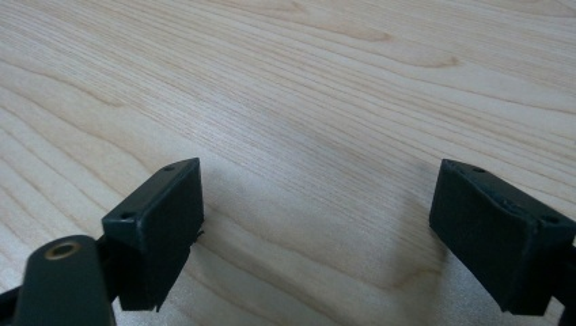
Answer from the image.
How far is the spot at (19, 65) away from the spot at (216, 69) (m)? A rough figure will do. 0.09 m
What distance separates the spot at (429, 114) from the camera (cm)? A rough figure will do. 12 cm
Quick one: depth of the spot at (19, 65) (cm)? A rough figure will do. 14 cm
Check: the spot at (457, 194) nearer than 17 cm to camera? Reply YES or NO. YES
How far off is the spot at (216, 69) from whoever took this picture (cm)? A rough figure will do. 14 cm
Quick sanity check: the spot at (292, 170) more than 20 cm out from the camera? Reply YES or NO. NO
